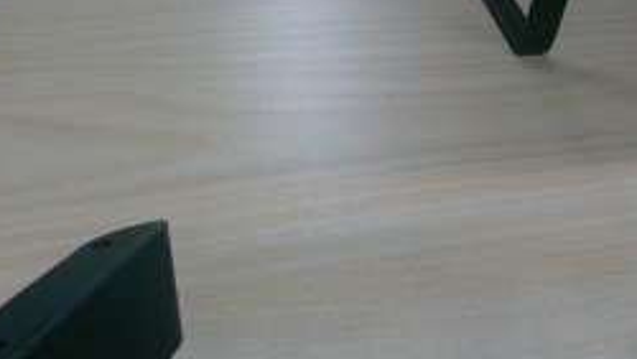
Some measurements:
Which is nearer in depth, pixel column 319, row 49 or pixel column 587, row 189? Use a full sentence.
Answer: Between pixel column 319, row 49 and pixel column 587, row 189, the one more in the foreground is pixel column 587, row 189.
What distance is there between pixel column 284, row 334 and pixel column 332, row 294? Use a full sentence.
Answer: The segment joining pixel column 284, row 334 and pixel column 332, row 294 has a length of 20 millimeters.
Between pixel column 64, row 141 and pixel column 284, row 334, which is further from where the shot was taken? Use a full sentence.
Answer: Seen from the camera, of pixel column 284, row 334 and pixel column 64, row 141 the further one is pixel column 64, row 141.
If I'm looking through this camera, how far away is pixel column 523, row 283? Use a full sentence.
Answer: Seen from the camera, pixel column 523, row 283 lies at a depth of 173 millimeters.
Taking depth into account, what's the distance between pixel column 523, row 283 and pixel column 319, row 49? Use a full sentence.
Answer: Pixel column 319, row 49 lies at a distance from pixel column 523, row 283 of about 153 millimeters.
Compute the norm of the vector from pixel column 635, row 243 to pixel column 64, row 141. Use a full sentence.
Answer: Pixel column 635, row 243 and pixel column 64, row 141 are 216 millimeters apart.
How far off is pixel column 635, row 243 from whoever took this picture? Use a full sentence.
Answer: The depth of pixel column 635, row 243 is 184 millimeters.
